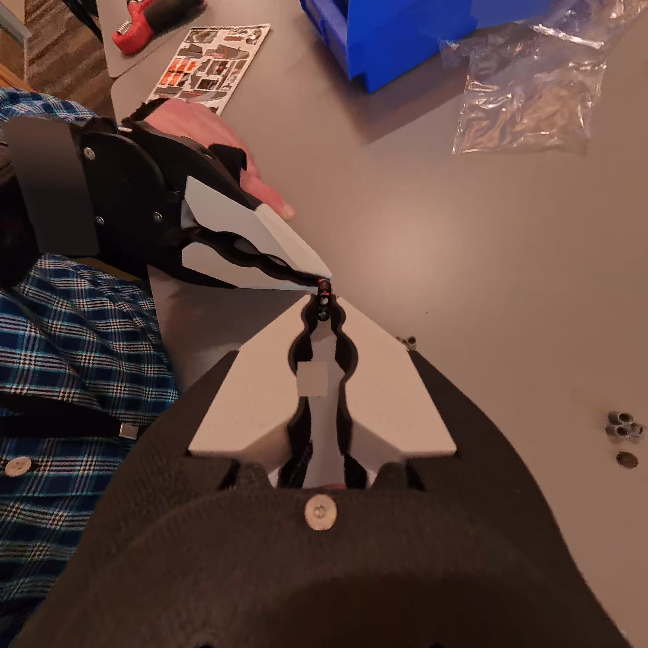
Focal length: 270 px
- Looking at this photo, what's the depth of pixel (304, 343)? Report lengths in centimeters. Round it.
- The z-distance from the camera to pixel (304, 343) is 10 cm.
- How far back from the lens is pixel (26, 270)? Report lengths in centimeters. Round it.
- The camera sees pixel (26, 270) at a depth of 12 cm.
- the depth at pixel (102, 397)? Report lengths in centimeters. Round it.
- Pixel (102, 397) has a depth from the camera of 21 cm.
- What's the distance to pixel (461, 306) from the camera position? Report lengths in centimeters. Round it.
- In camera coordinates, pixel (461, 306) has a depth of 20 cm.
- how far away is pixel (102, 397) from pixel (489, 59)
Report lengths in centimeters. Round it.
- Pixel (489, 59) and pixel (102, 397) are 44 cm apart.
- Estimate the camera's range to pixel (521, 33). Report lengths in centimeters. Round it.
- The depth of pixel (521, 33) is 24 cm.
- Can you tell how far pixel (452, 254) is from the camera? Report lengths in centimeters. Round it.
- Pixel (452, 254) is at a depth of 22 cm.
